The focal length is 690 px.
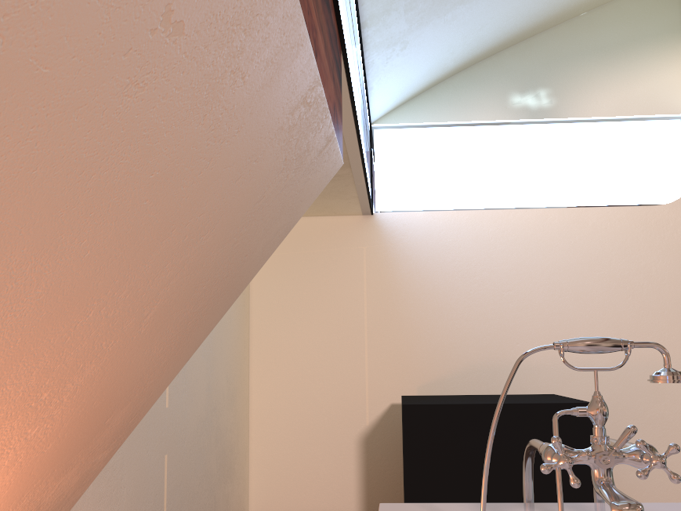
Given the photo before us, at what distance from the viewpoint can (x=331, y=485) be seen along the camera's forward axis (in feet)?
14.0

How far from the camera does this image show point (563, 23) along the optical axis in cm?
468

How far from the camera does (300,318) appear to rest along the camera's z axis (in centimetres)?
442

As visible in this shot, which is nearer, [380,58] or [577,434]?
[577,434]

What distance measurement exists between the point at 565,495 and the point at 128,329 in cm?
240

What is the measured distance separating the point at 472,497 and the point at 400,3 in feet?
7.67

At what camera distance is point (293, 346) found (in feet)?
14.4

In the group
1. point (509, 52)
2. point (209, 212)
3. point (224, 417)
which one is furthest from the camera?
point (509, 52)

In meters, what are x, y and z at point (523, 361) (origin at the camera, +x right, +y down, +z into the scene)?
(1.14, 0.66, 4.26)

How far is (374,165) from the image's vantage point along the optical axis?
459 centimetres

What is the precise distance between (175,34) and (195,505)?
2.73 metres

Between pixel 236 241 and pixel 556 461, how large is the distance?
865 mm

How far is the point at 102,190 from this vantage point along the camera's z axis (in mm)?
989

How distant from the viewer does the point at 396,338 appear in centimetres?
435

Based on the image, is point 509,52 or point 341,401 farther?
point 509,52

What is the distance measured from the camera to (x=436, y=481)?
124 inches

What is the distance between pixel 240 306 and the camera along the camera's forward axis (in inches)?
165

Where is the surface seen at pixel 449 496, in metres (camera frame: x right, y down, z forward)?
(0.50, 1.11, 3.13)

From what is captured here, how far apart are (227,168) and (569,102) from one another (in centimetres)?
375

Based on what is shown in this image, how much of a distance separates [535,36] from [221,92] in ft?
13.3

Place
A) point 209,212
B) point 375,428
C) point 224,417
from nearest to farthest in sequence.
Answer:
1. point 209,212
2. point 224,417
3. point 375,428

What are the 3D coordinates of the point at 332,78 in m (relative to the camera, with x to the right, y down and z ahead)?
(-0.02, -0.45, 1.78)

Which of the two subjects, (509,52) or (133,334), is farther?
(509,52)
